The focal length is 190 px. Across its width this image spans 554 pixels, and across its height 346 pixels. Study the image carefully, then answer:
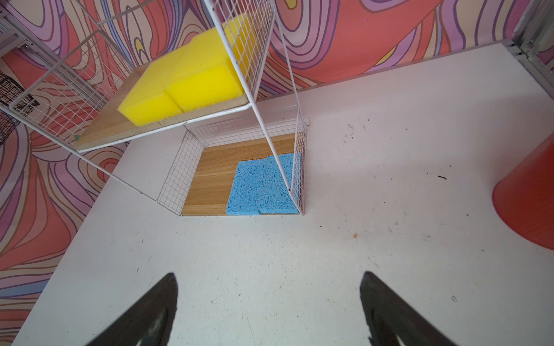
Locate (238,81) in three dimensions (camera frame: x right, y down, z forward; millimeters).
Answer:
(-23, -73, 165)

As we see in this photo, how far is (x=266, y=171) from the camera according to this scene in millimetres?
414

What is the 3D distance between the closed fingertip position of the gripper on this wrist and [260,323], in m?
0.27

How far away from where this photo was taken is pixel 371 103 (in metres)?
0.44

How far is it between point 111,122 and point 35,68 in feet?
2.04

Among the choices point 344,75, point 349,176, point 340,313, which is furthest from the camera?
point 344,75

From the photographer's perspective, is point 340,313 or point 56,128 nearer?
point 340,313

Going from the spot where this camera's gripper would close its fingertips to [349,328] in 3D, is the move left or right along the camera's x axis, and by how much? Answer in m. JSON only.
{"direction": "right", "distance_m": 0.115}

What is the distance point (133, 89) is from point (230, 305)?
0.34m

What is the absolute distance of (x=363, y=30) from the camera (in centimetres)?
45.0

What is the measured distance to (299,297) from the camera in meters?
0.30

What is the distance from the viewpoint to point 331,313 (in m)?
0.28

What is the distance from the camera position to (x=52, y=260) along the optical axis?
23.32 inches

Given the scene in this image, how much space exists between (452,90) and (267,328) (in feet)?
1.76

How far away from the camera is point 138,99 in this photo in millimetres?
197

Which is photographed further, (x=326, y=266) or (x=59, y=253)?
(x=59, y=253)

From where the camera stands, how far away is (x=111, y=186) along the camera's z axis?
2.188ft

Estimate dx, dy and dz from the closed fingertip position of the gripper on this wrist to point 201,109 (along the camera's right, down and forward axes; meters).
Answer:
(-0.063, -0.109, 0.099)

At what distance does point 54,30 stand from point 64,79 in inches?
5.61

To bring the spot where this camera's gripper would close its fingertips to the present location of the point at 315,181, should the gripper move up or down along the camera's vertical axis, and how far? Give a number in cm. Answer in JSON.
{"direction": "up", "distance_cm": 3.4}

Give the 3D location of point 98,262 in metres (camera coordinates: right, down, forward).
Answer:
(-0.433, 0.218, 0.503)

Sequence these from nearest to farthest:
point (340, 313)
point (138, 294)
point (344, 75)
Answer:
point (340, 313) < point (138, 294) < point (344, 75)

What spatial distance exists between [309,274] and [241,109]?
0.26 metres

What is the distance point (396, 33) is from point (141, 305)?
24.25 inches

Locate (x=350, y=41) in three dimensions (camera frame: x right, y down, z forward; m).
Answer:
(0.206, -0.299, 0.471)

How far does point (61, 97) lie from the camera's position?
0.65 m
